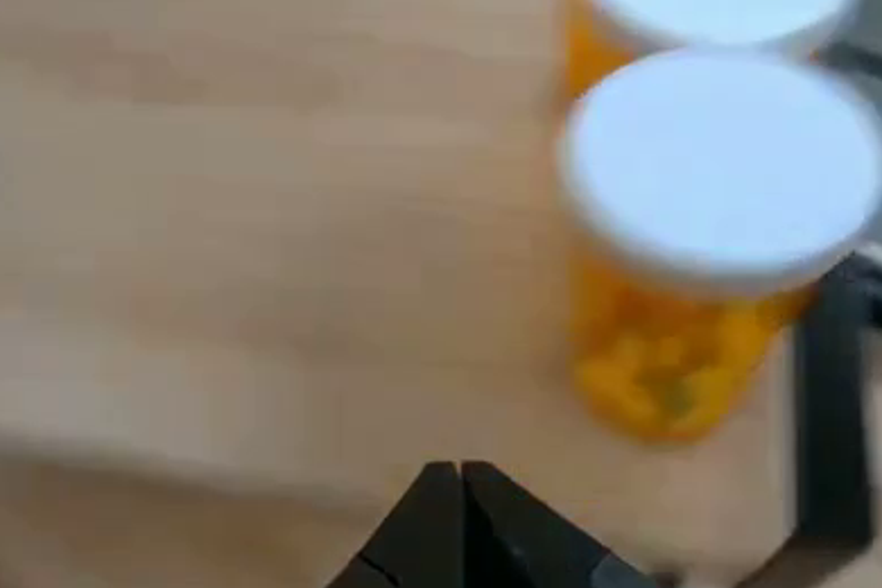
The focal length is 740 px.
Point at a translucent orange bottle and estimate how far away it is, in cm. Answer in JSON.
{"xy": [724, 145], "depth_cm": 11.0}
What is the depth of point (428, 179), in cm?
20.3
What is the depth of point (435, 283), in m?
0.19
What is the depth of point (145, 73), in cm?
24.4
